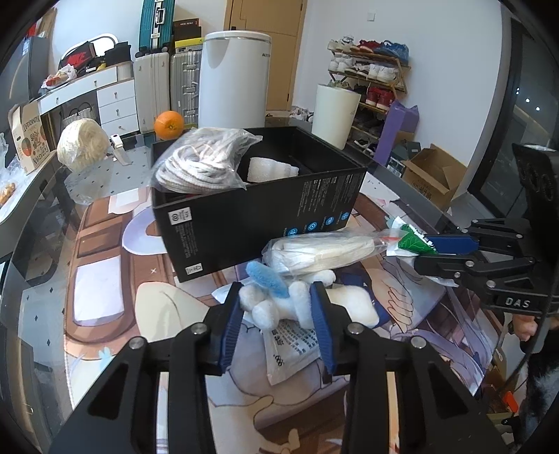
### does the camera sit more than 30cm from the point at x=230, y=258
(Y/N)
N

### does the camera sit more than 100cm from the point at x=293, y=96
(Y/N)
Y

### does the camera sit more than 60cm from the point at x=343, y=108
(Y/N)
N

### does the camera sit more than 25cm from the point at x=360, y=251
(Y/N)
N

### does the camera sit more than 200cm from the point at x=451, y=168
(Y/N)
N

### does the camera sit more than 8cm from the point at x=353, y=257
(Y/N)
Y

